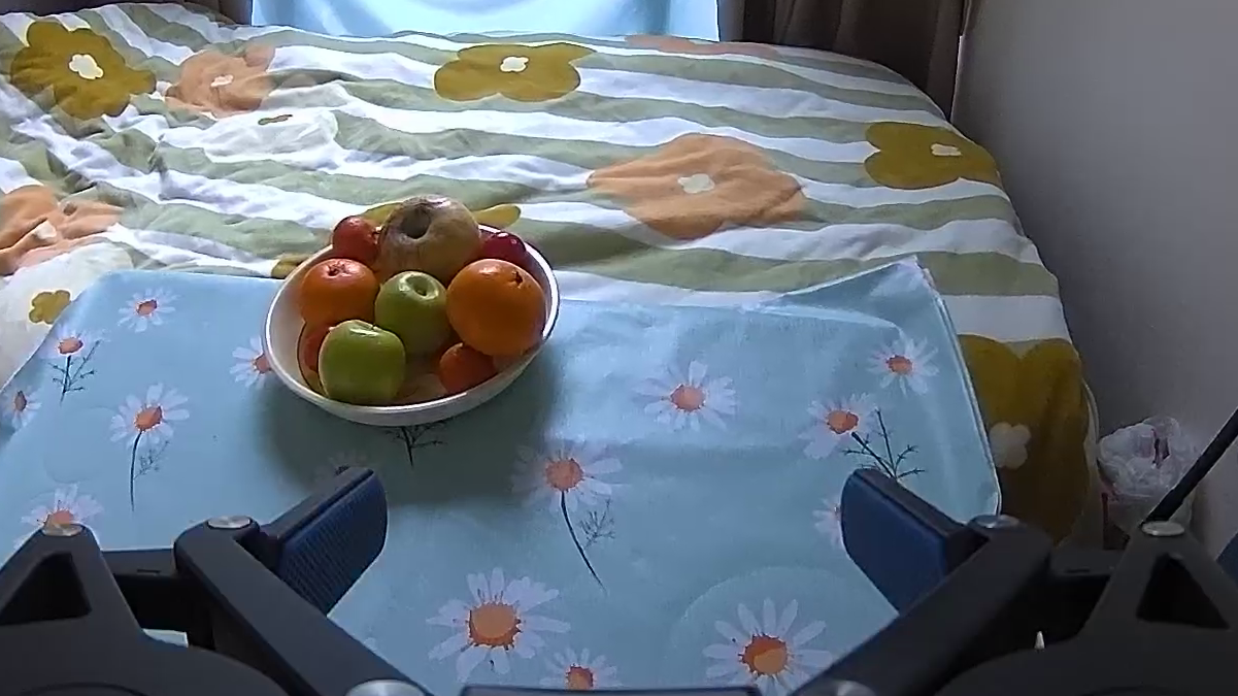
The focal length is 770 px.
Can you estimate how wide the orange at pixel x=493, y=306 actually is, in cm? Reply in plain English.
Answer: The orange at pixel x=493, y=306: about 5.7 centimetres.
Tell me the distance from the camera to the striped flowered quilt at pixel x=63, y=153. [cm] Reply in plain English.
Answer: The camera is 105.5 centimetres from the striped flowered quilt.
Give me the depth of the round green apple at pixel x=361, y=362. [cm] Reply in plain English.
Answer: I'd estimate 42.8 centimetres.
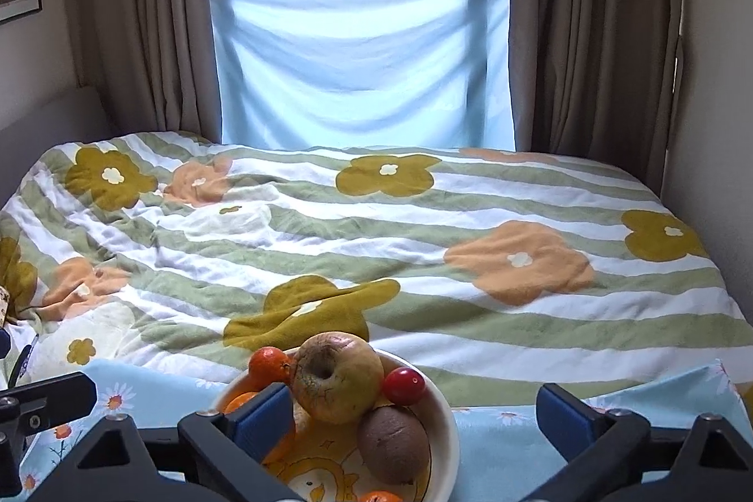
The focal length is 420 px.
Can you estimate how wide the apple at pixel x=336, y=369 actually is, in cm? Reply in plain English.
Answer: The apple at pixel x=336, y=369: about 6.9 centimetres.
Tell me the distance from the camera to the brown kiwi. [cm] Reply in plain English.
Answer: The camera is 27.5 centimetres from the brown kiwi.
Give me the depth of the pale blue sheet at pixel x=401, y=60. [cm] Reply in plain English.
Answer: I'd estimate 131.5 centimetres.
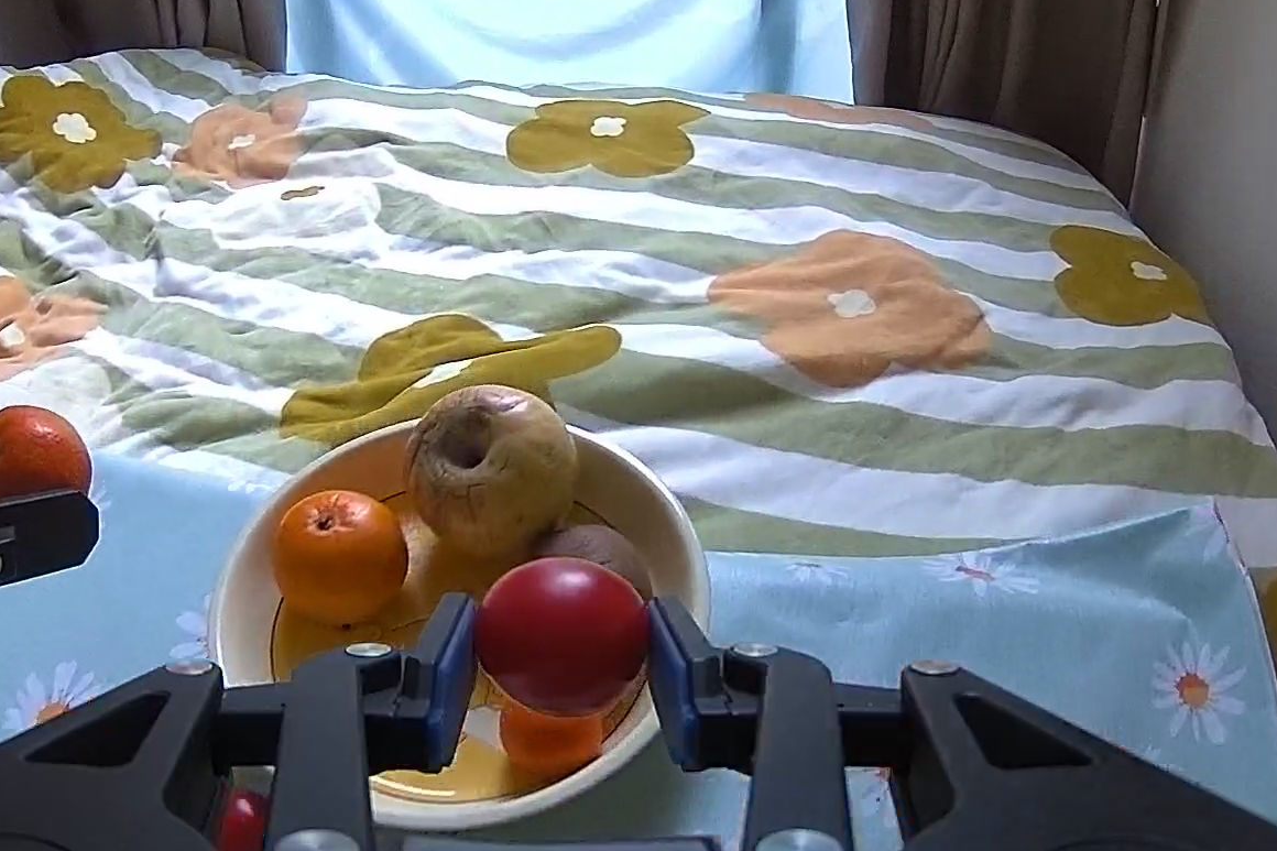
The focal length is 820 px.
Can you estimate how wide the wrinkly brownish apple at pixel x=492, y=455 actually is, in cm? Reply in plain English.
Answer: The wrinkly brownish apple at pixel x=492, y=455: about 6.9 centimetres.
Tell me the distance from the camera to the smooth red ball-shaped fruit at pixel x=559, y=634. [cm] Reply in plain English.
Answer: The camera is 12.5 centimetres from the smooth red ball-shaped fruit at pixel x=559, y=634.
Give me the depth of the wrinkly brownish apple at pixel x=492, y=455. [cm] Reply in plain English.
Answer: I'd estimate 32.0 centimetres.
